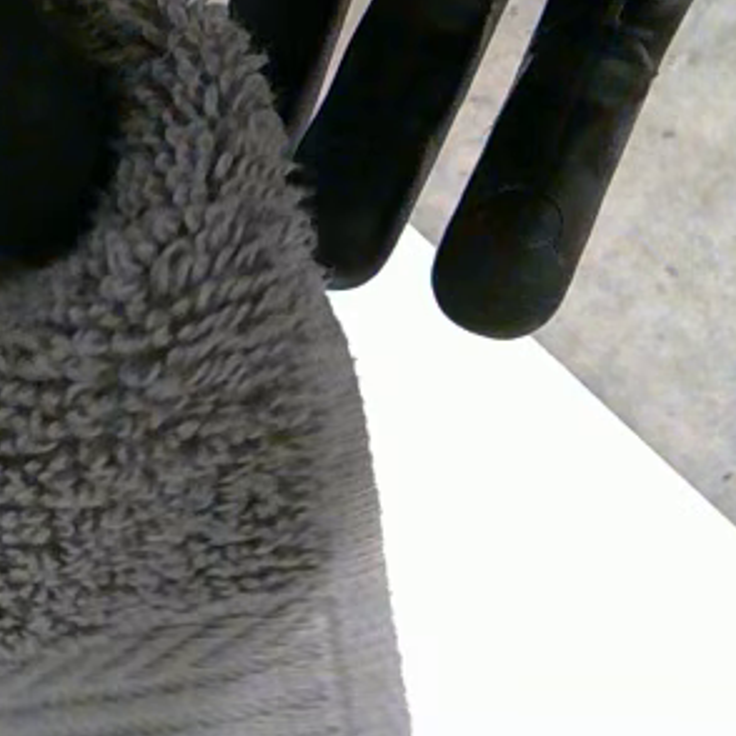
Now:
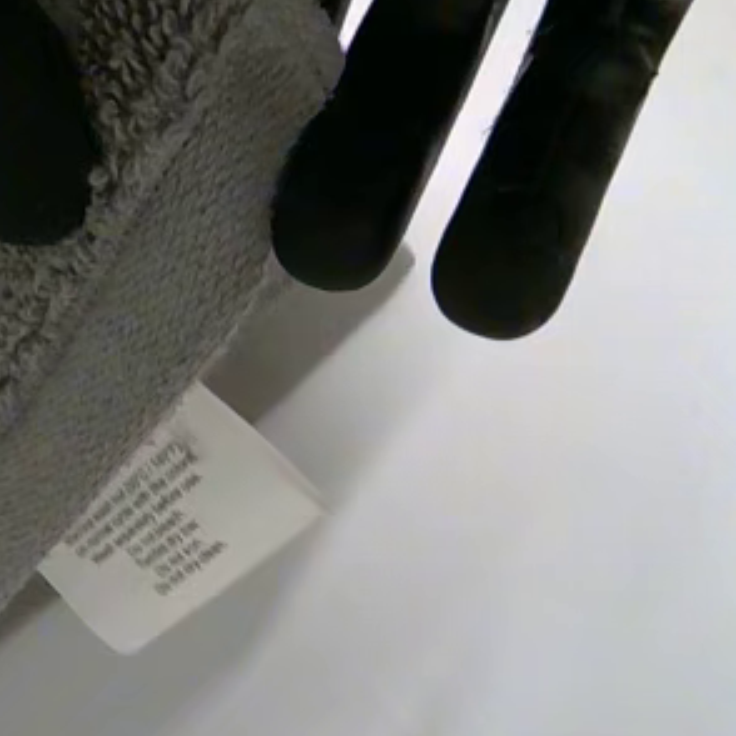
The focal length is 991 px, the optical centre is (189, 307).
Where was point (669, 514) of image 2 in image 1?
out of view
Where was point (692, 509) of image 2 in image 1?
out of view
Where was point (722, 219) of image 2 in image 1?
out of view
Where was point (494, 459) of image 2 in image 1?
out of view
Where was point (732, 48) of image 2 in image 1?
[657, 579]
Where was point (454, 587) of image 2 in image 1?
out of view
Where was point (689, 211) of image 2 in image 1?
out of view
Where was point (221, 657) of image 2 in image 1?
out of view
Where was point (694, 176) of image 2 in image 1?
out of view
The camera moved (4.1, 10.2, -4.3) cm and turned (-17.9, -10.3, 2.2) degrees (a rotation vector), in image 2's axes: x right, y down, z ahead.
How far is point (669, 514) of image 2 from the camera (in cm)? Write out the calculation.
Match in image 1: out of view, so can't triangulate
Estimated depth ≈ 27.8 cm
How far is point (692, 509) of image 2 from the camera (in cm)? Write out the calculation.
Match in image 1: out of view, so can't triangulate
Estimated depth ≈ 28.3 cm
